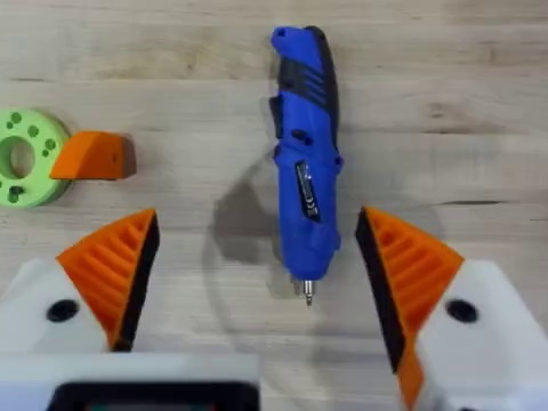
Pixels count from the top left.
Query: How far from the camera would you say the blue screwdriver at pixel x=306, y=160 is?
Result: About 32.4 cm from the camera.
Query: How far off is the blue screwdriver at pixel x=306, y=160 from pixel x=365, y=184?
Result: Close to 7.1 cm.
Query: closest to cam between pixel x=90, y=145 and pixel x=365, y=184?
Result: That's pixel x=90, y=145.
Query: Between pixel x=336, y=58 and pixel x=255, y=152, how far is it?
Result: The distance is about 10.6 cm.
